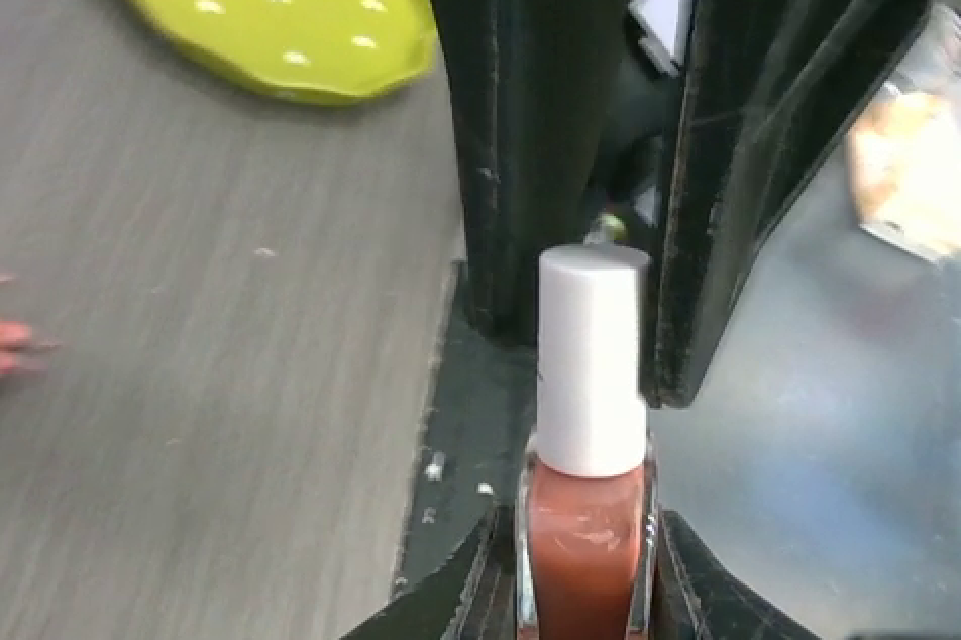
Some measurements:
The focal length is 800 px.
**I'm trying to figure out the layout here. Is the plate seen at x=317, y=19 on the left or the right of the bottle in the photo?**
left

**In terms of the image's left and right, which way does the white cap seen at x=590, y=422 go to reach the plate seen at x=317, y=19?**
left

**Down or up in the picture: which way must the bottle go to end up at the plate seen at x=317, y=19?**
up

